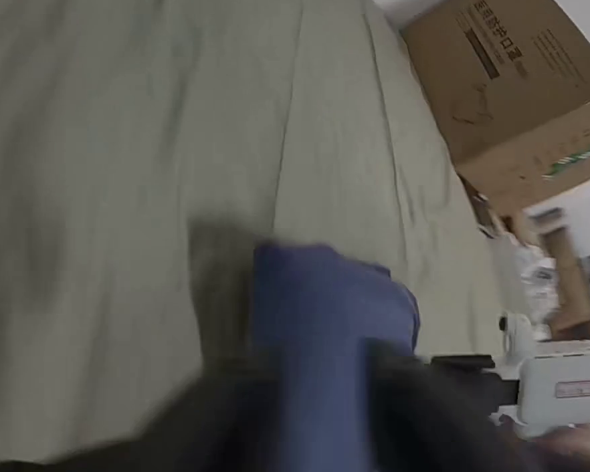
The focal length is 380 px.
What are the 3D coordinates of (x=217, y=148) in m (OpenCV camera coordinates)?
(-0.059, -0.064, 0.277)

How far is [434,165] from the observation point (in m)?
0.747

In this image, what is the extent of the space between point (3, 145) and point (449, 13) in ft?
4.195

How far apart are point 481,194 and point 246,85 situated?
96.0 centimetres

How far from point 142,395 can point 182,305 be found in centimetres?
5.7

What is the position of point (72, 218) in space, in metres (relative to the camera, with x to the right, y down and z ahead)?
(-0.114, -0.006, 0.175)

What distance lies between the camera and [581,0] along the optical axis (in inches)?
38.57

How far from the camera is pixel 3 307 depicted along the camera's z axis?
13.5 cm

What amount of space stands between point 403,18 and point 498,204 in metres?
0.720

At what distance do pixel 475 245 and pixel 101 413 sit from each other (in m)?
0.826

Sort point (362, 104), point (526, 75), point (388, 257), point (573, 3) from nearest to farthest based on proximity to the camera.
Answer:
point (388, 257) → point (362, 104) → point (526, 75) → point (573, 3)

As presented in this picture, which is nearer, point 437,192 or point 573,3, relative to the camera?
point 437,192

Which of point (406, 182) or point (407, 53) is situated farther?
point (407, 53)

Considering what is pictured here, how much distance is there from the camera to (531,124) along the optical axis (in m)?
0.797

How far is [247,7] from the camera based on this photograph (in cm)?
39.4

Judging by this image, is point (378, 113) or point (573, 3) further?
point (573, 3)

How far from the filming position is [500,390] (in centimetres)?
29.2

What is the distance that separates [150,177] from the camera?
0.222 metres

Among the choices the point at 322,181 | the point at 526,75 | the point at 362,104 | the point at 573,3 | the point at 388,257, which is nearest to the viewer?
the point at 322,181

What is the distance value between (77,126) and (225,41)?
198 mm

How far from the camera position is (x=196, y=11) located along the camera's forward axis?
316 millimetres

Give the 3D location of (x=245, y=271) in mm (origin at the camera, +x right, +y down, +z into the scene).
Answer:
(-33, 24, 257)

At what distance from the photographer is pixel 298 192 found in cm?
33.5
